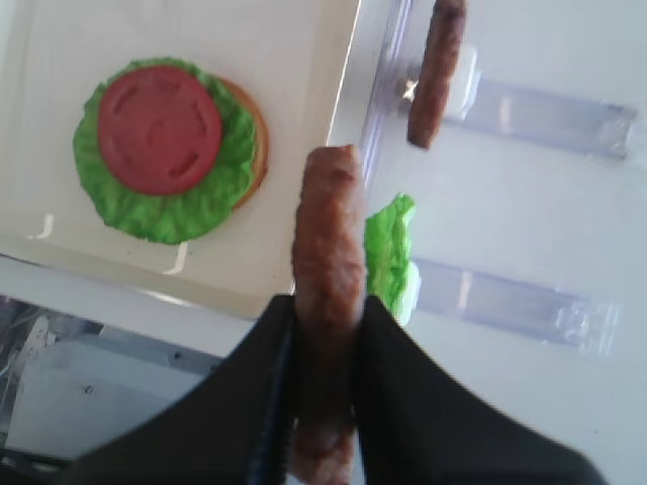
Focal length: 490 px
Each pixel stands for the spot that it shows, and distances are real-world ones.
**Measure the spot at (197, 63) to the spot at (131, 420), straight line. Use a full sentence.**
The spot at (197, 63) and the spot at (131, 420) are 0.459 m apart.

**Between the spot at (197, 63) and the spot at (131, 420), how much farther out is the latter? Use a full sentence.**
The front-to-back separation from the spot at (197, 63) back to the spot at (131, 420) is 0.264 m.

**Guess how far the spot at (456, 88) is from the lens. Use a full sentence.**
The spot at (456, 88) sits 0.281 m from the camera.

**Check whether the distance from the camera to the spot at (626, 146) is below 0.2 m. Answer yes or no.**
No.

